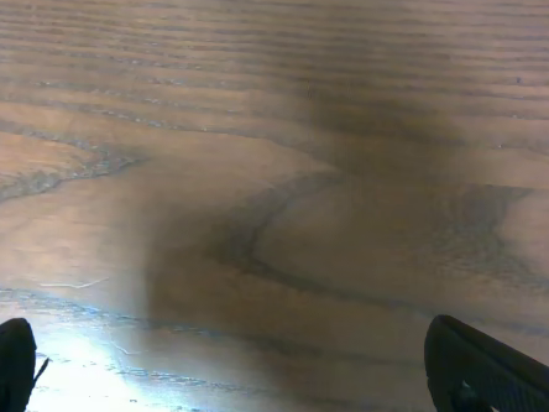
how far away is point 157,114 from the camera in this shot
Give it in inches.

6.4 in

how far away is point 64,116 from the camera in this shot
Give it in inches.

6.2 in

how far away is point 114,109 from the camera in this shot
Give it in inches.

6.3 in

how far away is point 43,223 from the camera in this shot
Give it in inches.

5.9 in

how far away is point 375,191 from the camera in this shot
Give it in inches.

6.7 in

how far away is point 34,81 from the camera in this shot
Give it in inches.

6.2 in

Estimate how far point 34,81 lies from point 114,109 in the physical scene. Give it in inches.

1.5 in

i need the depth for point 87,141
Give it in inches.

6.2 in

